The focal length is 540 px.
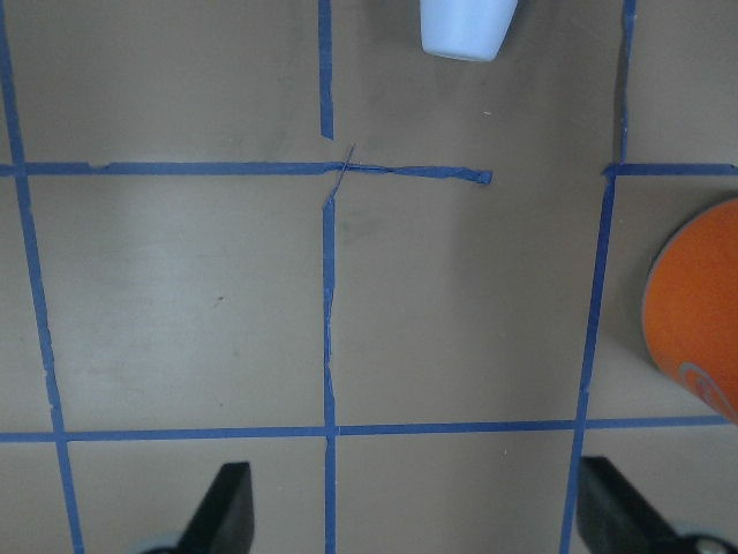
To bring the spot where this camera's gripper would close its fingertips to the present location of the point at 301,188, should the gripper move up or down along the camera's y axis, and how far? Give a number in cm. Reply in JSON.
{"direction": "up", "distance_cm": 13.1}

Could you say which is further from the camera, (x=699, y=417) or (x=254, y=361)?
(x=699, y=417)

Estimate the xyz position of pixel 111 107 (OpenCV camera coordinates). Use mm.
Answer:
(-202, -133, 416)

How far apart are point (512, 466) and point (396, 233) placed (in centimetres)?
25.2

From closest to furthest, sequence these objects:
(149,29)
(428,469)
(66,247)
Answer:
(149,29) < (66,247) < (428,469)

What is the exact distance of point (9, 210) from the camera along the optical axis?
43.0cm

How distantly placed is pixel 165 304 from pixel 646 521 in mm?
415

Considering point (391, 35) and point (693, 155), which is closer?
point (391, 35)

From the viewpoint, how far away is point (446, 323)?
18.58 inches

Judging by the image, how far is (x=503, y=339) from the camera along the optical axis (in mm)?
478

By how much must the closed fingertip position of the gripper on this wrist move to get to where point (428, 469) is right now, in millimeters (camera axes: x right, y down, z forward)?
(42, 122, 345)

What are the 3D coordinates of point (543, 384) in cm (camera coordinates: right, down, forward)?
(15.9, 9.7, 49.1)

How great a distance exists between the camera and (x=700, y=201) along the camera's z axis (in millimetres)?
457

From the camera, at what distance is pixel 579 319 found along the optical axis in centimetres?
47.7

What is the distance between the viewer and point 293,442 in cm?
49.2

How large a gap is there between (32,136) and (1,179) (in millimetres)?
44

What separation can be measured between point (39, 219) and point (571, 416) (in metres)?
0.493

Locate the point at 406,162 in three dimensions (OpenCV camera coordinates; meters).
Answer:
(0.029, -0.095, 0.437)

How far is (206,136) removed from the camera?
42.4 cm

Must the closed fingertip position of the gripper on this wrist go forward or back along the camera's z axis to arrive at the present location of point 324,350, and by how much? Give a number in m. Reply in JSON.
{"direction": "forward", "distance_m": 0.312}

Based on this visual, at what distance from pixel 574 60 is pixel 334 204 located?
0.731 ft

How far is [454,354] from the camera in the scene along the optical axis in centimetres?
47.9

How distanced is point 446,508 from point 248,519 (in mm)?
419

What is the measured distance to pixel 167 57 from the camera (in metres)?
0.409

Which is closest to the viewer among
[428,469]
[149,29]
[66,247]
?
[149,29]

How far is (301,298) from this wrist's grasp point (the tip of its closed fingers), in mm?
310

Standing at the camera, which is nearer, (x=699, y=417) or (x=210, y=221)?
(x=210, y=221)
